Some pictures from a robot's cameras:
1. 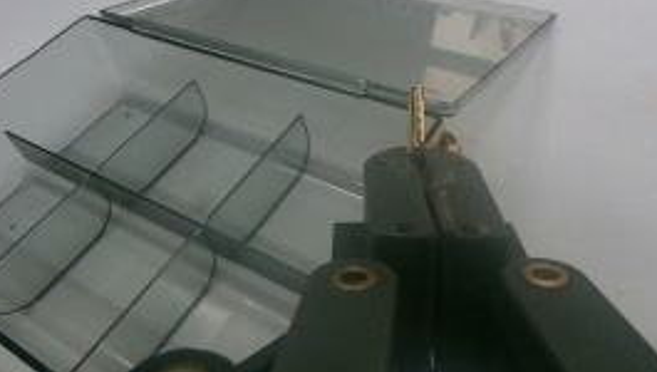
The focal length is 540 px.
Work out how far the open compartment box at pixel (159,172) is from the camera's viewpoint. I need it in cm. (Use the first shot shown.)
24.0 cm
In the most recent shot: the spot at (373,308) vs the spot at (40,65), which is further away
The spot at (40,65)
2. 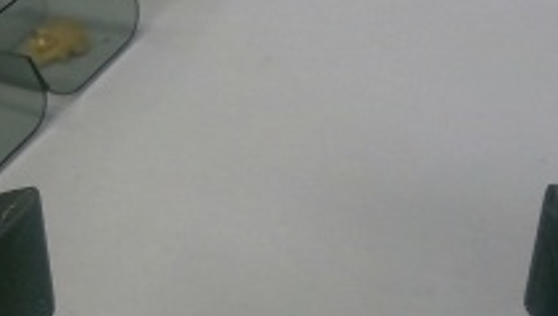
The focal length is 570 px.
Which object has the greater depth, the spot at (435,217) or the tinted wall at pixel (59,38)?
The tinted wall at pixel (59,38)
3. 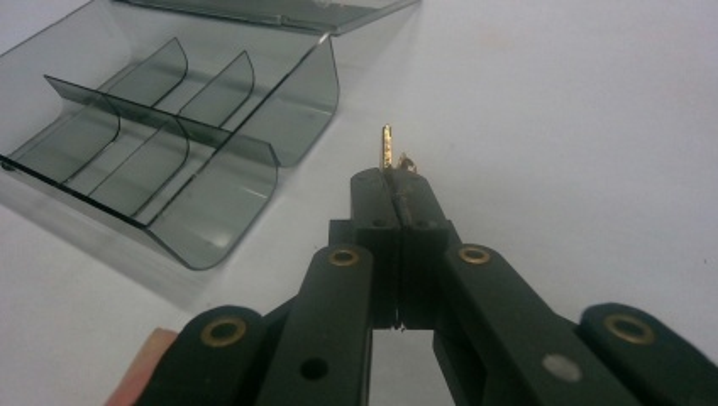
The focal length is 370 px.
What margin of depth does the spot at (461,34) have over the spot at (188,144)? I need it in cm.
4.5 cm
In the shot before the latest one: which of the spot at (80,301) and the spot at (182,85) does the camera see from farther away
The spot at (182,85)
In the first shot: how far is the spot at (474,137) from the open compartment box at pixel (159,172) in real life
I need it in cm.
13.5 cm
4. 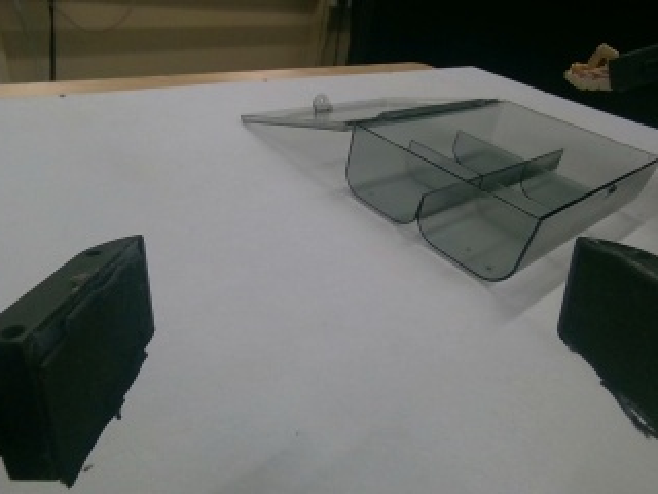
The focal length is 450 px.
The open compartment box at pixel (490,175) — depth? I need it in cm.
28.5 cm
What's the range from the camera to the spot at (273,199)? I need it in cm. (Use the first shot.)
21.4 cm
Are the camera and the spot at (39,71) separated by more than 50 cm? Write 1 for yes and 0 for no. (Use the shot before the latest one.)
0
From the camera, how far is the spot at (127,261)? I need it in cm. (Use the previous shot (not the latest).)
16.5 cm
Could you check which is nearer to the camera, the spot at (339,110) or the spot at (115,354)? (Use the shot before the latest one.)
The spot at (115,354)
